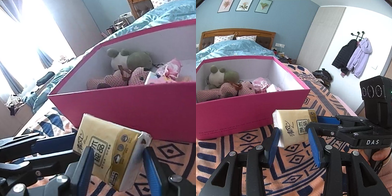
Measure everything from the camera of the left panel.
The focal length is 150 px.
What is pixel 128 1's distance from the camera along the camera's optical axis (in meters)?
1.99

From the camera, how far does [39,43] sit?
2367 mm

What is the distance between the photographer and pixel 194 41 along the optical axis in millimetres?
271

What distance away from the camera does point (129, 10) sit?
2.16 meters

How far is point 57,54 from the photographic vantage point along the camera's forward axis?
2.64 metres

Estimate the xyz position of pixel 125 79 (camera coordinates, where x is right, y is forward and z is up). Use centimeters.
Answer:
(5.4, 28.5, 3.6)

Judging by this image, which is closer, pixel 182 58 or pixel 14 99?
pixel 182 58

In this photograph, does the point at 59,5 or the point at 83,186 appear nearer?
the point at 83,186

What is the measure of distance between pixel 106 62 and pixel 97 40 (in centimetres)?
261.5

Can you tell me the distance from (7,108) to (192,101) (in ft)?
7.31

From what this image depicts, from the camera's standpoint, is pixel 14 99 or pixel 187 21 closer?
pixel 187 21

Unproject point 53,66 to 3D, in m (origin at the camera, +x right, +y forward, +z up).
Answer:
(-0.799, 2.549, 0.566)

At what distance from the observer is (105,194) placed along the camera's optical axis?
0.595 ft

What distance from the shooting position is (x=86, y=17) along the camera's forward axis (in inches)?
103.42

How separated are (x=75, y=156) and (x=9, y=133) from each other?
2204mm

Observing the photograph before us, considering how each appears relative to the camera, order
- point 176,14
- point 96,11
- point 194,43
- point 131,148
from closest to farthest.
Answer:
point 131,148, point 194,43, point 176,14, point 96,11

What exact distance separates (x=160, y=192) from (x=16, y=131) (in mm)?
2275

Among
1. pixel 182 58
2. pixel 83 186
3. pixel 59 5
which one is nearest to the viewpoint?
pixel 83 186

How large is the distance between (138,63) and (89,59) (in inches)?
5.32

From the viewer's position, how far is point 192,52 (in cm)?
29.2

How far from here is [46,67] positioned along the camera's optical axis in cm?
253.0

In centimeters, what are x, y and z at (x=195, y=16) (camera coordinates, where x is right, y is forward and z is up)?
(78.7, 92.3, 73.3)

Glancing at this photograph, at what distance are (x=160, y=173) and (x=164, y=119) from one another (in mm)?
104
